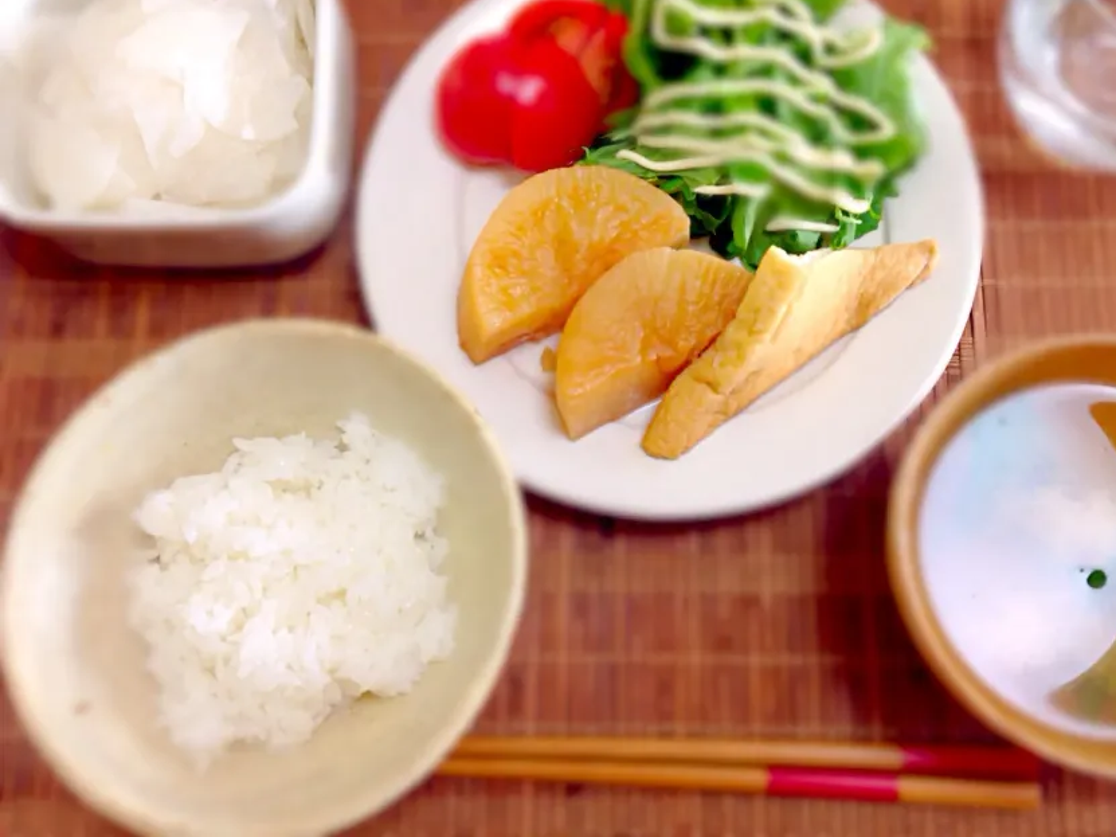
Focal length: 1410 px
Judging from the image, the fried tofu slice is about 4.4 inches long.
For the wooden chopstick at x=758, y=778, the width is 0.3 inches.
From where the picture was taken, the fried tofu slice is about 17.1 inches away.
